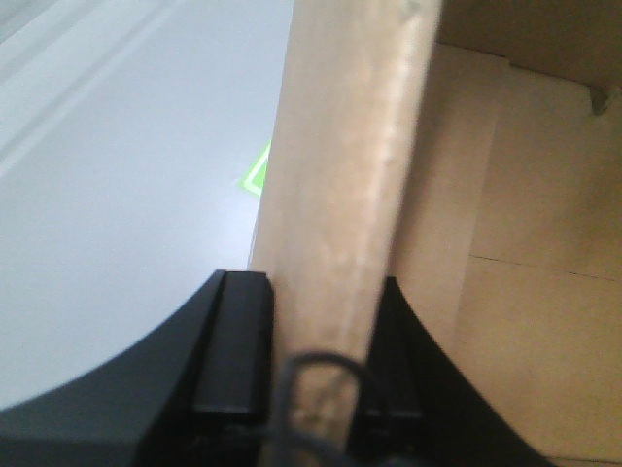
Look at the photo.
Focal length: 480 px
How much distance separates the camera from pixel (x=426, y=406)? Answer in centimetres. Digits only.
7.3

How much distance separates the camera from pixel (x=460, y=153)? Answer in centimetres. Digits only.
33.3

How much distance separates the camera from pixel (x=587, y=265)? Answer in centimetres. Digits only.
35.3

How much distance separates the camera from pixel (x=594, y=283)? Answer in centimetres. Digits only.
35.2

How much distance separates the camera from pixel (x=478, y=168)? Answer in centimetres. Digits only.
33.4

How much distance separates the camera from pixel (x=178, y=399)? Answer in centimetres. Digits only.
6.6

